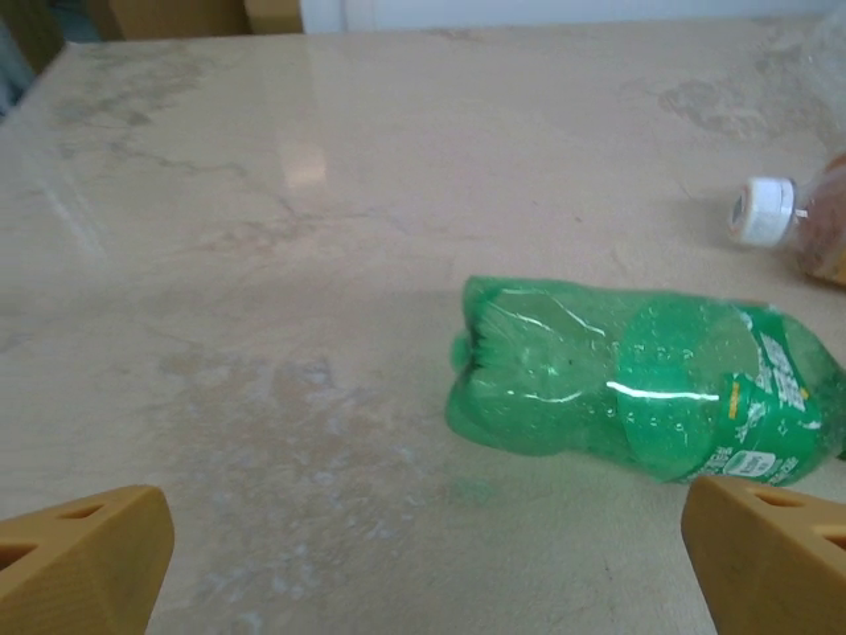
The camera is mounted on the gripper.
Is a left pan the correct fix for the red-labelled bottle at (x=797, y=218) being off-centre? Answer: no
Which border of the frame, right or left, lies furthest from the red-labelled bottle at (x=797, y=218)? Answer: left
